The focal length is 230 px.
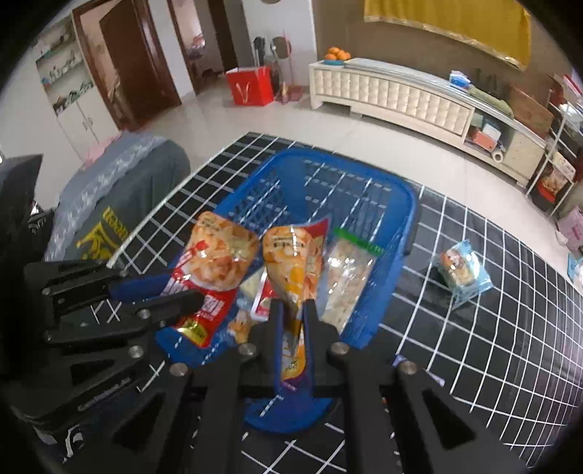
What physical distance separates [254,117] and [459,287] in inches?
71.32

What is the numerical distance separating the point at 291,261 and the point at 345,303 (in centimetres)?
14.4

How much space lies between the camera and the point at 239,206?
240 millimetres

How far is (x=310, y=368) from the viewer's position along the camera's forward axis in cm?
7.1

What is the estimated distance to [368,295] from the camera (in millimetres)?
203

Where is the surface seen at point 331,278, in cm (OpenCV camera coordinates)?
(4.5, 4.7, 25.0)

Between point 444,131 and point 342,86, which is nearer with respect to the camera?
point 444,131

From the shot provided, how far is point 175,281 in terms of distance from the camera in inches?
5.55

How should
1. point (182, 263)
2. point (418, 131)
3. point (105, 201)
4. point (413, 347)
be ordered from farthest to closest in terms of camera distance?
point (418, 131)
point (105, 201)
point (413, 347)
point (182, 263)

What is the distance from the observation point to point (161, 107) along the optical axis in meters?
2.372

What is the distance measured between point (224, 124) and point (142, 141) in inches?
41.15

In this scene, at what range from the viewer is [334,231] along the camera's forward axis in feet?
0.931

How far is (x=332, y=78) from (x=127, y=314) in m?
1.701

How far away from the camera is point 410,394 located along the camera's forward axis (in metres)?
0.049

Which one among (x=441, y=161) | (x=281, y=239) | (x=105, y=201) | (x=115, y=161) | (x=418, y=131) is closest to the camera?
(x=281, y=239)

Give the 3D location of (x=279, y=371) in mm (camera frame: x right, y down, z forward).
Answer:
(-4, 48, 71)

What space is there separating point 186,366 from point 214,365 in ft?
0.035

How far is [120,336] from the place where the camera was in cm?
7.8

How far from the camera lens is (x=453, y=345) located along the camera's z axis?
0.219 m

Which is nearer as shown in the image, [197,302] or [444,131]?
[197,302]

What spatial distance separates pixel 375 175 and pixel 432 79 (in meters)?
1.424

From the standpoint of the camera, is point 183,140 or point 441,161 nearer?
point 441,161

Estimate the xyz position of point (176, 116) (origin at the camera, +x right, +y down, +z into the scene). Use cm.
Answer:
(-129.7, -138.2, 204.8)
